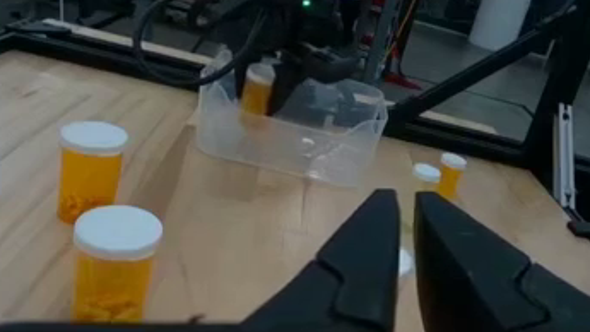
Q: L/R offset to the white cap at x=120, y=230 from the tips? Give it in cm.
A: 13.9 centimetres to the left
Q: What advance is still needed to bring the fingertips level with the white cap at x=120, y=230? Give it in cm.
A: 16.0 centimetres
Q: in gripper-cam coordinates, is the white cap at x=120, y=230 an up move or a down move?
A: Down
